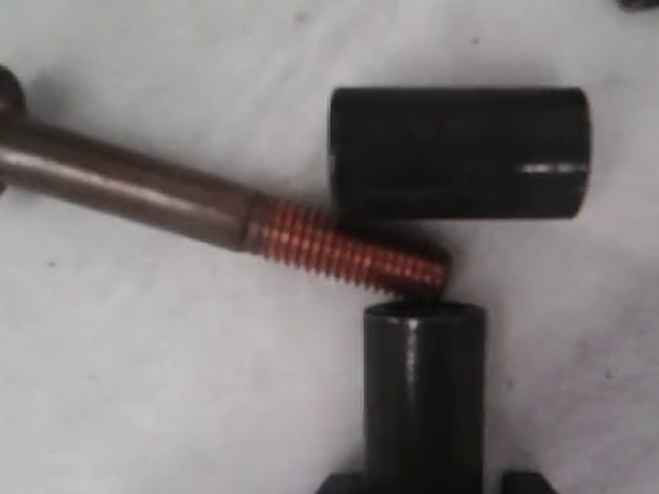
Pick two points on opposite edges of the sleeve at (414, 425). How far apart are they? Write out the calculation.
Physical span ≈ 1.6 cm
Edge pixels: (364, 425), (484, 425)
Span in the image = 484 - 364 = 120 px
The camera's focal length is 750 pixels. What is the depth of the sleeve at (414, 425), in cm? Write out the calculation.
Depth = focal length · physical span / span in the image = 750 · 1.6 / 120 = 10.0 cm
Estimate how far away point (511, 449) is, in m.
0.112
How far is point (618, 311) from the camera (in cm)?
10.8
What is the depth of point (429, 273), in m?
0.101
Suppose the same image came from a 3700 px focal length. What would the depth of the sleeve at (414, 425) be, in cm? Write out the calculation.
Depth = focal length · physical span / span in the image = 3700 · 1.6 / 120 = 49.3 cm
